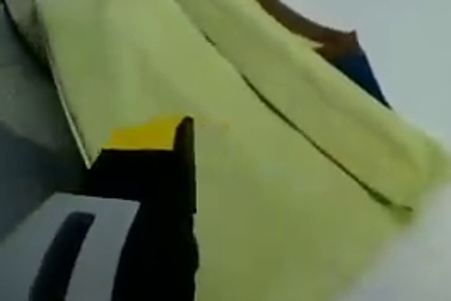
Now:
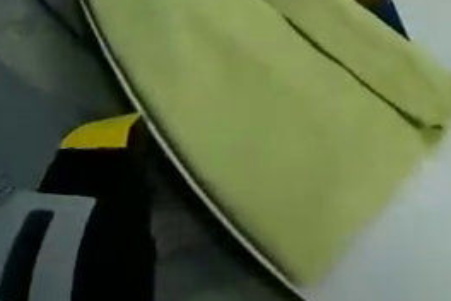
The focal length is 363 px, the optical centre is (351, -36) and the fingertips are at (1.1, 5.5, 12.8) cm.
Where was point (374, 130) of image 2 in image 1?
[335, 207]
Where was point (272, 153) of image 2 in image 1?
[217, 228]
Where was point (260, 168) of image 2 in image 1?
[204, 244]
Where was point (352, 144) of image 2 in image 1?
[309, 222]
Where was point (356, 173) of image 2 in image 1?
[309, 257]
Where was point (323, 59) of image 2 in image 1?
[281, 123]
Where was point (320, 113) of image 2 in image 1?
[272, 187]
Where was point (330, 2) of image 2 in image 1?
[292, 58]
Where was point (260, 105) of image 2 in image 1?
[208, 175]
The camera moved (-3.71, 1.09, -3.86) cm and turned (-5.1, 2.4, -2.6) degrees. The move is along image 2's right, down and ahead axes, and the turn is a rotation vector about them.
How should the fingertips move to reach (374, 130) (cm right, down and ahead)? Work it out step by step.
Match in image 1: (335, 207)
Lens distortion: too large to triangulate
Depth by eye ~ 21.5 cm
Right of the camera ~ 1.5 cm
Down from the camera ~ 10.7 cm
From the fingertips = (right, down, depth) - fingertips = (1.5, 10.7, 21.5) - (1.1, 5.5, 12.8) = (0.4, 5.2, 8.7) cm
Between the fingers? no
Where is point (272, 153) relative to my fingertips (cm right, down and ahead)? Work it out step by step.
Match in image 1: (217, 228)
Lens distortion: too large to triangulate
Depth by eye ~ 19.7 cm
Right of the camera ~ -4.9 cm
Down from the camera ~ 11.6 cm
From the fingertips = (right, down, depth) - fingertips = (-4.9, 11.6, 19.7) - (1.1, 5.5, 12.8) = (-6.0, 6.1, 6.9) cm
Between the fingers? no
